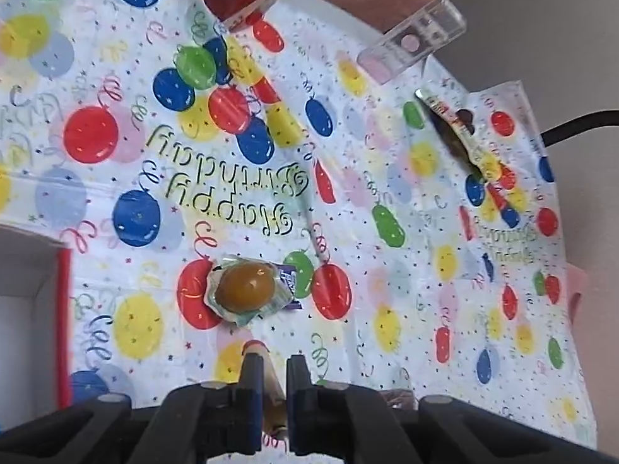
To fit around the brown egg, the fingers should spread 4 cm.
